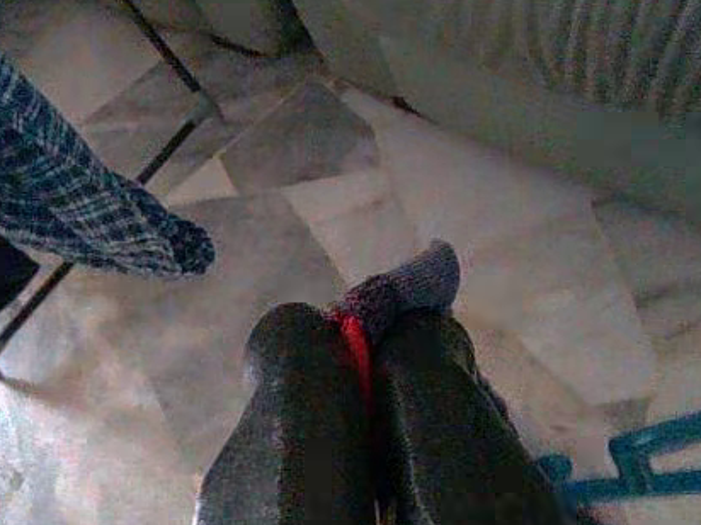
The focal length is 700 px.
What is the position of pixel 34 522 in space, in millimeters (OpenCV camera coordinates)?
(-380, 313, 783)

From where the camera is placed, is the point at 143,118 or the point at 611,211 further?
the point at 143,118

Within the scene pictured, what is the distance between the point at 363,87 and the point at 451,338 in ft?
3.04

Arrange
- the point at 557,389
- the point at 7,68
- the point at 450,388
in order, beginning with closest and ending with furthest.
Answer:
the point at 450,388, the point at 7,68, the point at 557,389

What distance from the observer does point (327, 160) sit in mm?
968

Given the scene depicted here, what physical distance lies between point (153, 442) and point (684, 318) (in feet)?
2.09

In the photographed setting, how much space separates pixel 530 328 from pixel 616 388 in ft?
0.37

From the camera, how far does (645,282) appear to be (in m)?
0.81

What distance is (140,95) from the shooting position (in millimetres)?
1085

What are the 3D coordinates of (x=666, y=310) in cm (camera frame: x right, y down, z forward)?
(35.7, 5.5, 79.4)

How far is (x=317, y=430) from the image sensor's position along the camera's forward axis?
66 mm

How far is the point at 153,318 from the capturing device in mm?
900

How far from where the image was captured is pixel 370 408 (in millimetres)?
78

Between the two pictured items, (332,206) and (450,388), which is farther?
(332,206)

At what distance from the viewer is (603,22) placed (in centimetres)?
57.2

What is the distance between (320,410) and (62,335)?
929 millimetres

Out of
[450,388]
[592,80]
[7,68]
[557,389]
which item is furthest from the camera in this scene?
[557,389]

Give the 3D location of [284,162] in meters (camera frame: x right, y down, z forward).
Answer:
(-0.094, -0.142, 0.978)

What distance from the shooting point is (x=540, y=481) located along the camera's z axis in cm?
6.4

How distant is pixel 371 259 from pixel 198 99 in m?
0.37

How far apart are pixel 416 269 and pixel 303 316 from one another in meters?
0.02

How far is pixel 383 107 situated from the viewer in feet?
3.25

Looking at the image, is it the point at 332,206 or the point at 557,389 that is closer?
the point at 557,389
